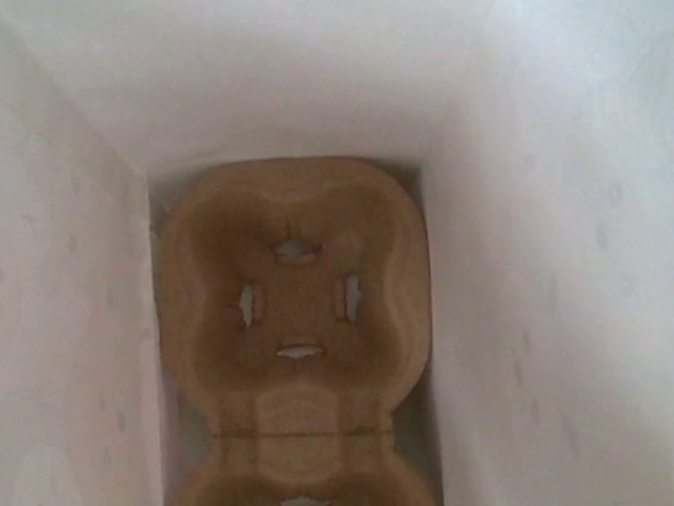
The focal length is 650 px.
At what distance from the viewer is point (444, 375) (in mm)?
230

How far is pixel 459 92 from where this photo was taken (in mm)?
195

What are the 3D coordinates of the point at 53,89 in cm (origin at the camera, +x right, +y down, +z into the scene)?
(-7.6, -4.3, 17.2)

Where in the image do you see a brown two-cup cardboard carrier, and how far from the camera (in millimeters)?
[296, 439], 239 millimeters

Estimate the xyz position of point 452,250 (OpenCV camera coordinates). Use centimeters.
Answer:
(3.7, 0.0, 21.2)

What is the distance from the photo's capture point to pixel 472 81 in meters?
0.182

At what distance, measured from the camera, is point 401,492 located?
23.7 centimetres

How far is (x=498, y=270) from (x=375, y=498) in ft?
0.422

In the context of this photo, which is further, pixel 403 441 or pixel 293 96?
pixel 403 441

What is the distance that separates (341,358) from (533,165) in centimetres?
15.5

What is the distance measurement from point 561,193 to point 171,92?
11.4cm

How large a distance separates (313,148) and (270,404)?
97 mm

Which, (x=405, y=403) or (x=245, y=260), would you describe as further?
(x=245, y=260)

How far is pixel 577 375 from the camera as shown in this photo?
12.4cm

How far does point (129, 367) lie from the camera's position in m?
0.210

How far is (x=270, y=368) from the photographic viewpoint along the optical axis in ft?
0.884

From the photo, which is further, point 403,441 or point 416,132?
point 403,441

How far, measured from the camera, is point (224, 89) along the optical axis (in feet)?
0.627
